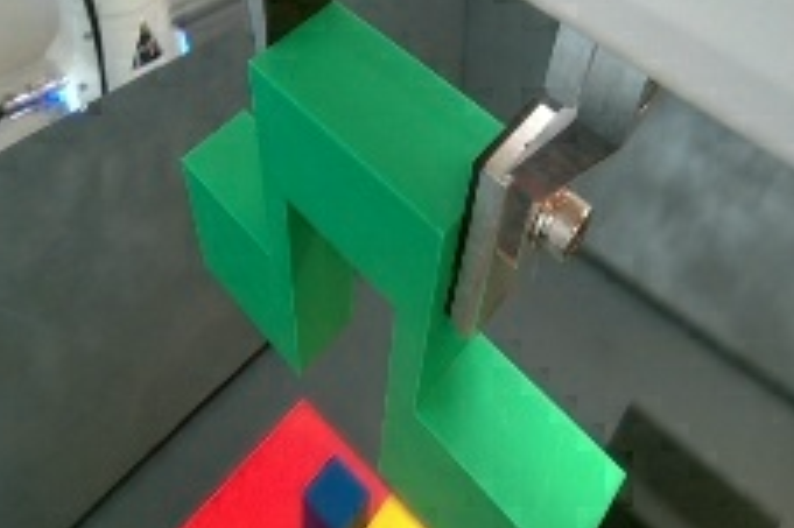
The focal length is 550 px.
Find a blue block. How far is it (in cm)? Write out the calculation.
Location: (337, 501)
Opposite edges: (306, 514), (365, 514)
Size in pixels = 365 − 306 = 59 px
Physical size ≈ 3.5 cm
Distance = focal length × physical size / size in pixels = 550 × 3.5 / 59 = 32.6 cm
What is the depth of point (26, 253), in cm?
40.1
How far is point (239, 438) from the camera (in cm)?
46.9
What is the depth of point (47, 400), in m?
0.407
